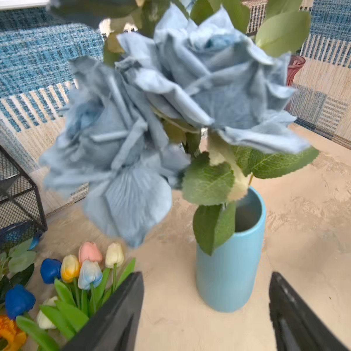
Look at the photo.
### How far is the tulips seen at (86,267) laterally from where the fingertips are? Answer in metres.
Left 0.201 m.

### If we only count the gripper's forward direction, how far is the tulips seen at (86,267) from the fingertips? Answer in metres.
0.175 m.

